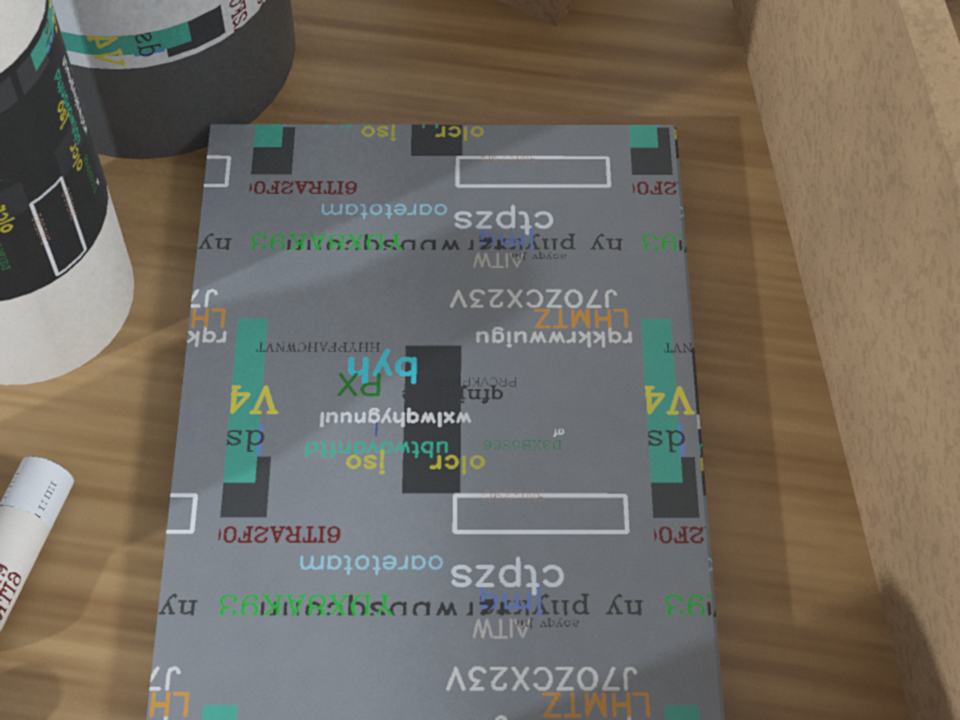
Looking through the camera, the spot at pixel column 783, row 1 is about 47.0 cm away.
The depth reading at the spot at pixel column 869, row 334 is 41.5 cm.
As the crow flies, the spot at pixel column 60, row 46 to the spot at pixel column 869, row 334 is 20.7 cm.
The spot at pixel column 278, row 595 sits 41.3 cm from the camera.
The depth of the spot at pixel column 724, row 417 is 45.3 cm.
